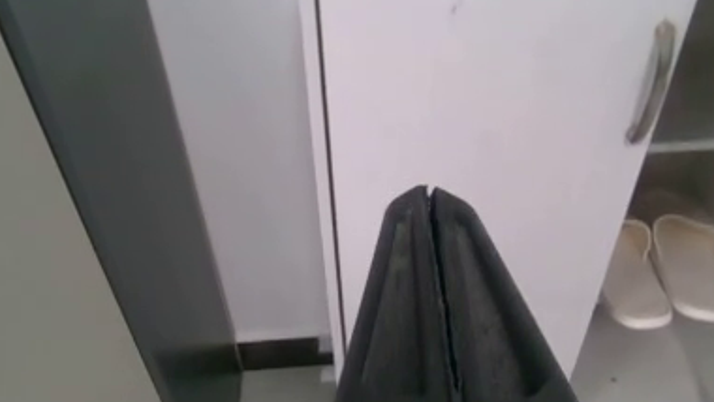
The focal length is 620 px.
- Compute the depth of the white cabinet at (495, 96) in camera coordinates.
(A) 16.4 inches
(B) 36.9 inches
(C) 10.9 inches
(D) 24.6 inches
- (A)
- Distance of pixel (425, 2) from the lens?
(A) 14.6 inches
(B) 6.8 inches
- (A)
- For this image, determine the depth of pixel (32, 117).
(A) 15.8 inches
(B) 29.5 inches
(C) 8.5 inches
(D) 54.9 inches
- (A)
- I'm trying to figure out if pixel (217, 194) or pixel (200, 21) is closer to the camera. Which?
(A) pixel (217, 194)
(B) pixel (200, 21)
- (B)
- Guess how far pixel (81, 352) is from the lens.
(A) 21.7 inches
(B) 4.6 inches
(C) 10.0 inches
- (A)
